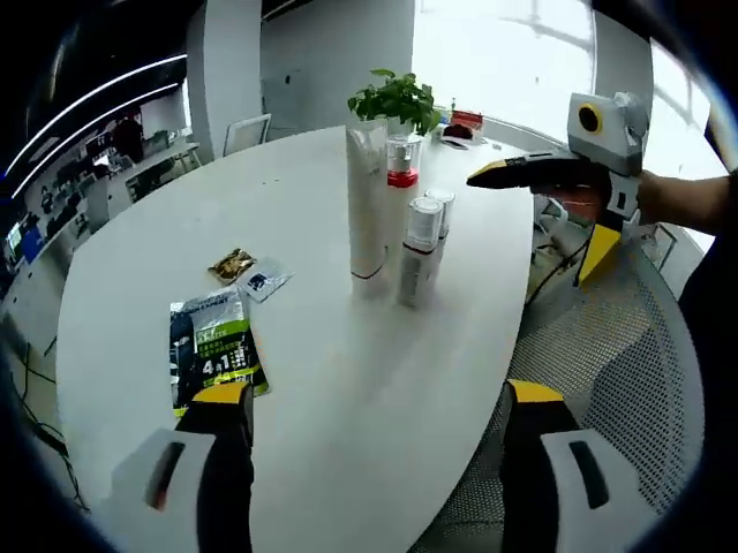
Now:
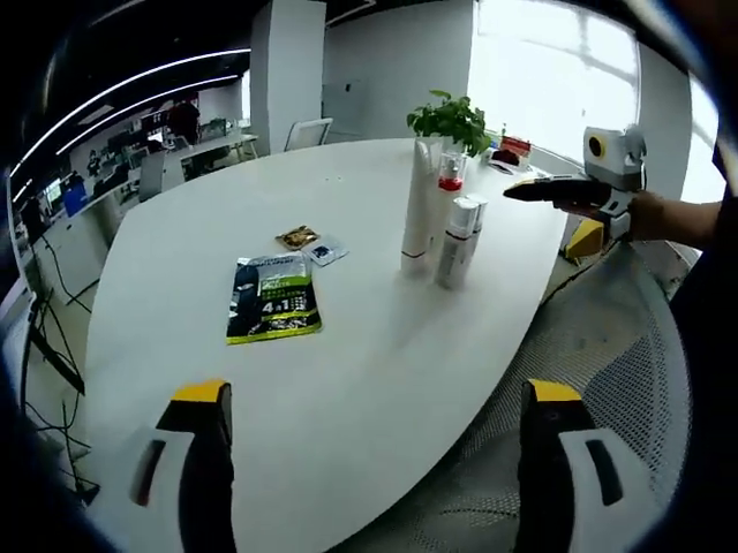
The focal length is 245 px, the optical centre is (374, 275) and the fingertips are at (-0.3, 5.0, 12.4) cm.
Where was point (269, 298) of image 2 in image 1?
[207, 354]
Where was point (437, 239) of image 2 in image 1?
[393, 247]
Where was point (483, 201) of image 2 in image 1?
[448, 196]
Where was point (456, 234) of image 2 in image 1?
[417, 247]
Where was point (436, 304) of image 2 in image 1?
[402, 330]
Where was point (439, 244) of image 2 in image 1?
[397, 254]
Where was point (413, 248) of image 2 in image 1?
[365, 267]
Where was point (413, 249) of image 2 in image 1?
[365, 269]
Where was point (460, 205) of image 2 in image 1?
[420, 210]
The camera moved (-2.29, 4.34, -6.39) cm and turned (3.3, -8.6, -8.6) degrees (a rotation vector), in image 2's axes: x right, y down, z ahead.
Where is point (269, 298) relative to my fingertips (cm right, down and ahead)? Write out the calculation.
In image 1: (207, 354)
Lens distortion: too large to triangulate
Depth by eye ≈ 29.3 cm
Right of the camera ≈ -13.5 cm
Down from the camera ≈ 2.9 cm
From the fingertips = (right, down, depth) − fingertips = (-13.5, 2.9, 29.3) − (-0.3, 5.0, 12.4) = (-13.2, -2.1, 16.9) cm
Between the fingers? no
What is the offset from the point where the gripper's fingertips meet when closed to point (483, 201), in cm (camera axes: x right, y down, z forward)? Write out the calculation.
In image 1: (448, 196)
Lens distortion: too large to triangulate
Depth by eye ≈ 27.6 cm
Right of the camera ≈ 13.7 cm
Down from the camera ≈ -9.4 cm
From the fingertips = (right, down, depth) − fingertips = (13.7, -9.4, 27.6) − (-0.3, 5.0, 12.4) = (14.0, -14.4, 15.2) cm
Between the fingers? no
